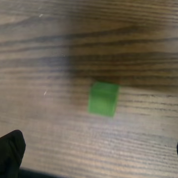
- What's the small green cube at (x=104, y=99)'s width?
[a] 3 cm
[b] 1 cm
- [a]
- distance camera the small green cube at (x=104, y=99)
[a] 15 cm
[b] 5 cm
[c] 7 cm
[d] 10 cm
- [a]
